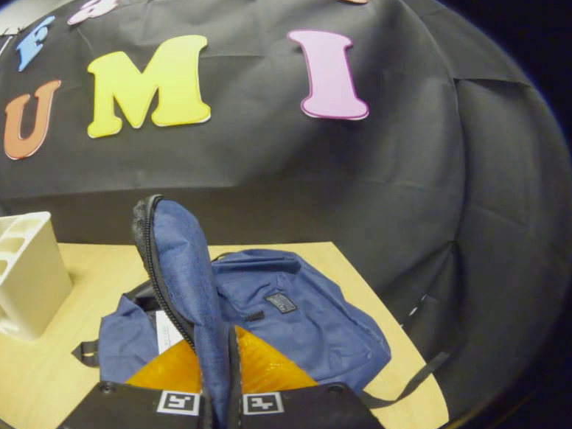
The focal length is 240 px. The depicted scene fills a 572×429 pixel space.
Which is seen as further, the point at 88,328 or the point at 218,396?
the point at 88,328

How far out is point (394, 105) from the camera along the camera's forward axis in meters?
0.528

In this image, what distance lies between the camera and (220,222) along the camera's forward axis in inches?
23.36

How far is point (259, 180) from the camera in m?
0.560

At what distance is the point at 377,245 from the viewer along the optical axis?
646mm

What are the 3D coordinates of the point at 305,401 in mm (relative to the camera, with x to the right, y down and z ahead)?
(13, 69, 59)

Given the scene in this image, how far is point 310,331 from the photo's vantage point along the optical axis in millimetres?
292

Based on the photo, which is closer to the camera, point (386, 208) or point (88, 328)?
point (88, 328)

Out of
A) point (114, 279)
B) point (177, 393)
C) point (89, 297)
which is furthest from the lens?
point (114, 279)

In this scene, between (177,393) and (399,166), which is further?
(399,166)

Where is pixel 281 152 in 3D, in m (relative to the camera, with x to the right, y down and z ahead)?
(-0.003, -0.160, 0.543)

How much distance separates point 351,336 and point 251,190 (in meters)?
0.414

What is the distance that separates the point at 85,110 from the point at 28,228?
413mm

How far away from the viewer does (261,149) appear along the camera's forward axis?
53.6cm

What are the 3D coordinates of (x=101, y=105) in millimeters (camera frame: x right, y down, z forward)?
(-456, -365, 453)

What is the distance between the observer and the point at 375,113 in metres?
0.531

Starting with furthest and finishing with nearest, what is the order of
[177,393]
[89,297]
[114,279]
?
[114,279] → [89,297] → [177,393]

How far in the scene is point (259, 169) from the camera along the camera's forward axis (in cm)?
55.1

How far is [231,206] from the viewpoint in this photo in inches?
22.72

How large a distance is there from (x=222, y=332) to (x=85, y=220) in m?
0.681

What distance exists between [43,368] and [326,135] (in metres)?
0.762

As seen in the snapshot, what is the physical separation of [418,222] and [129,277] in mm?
756

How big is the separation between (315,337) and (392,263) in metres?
0.468
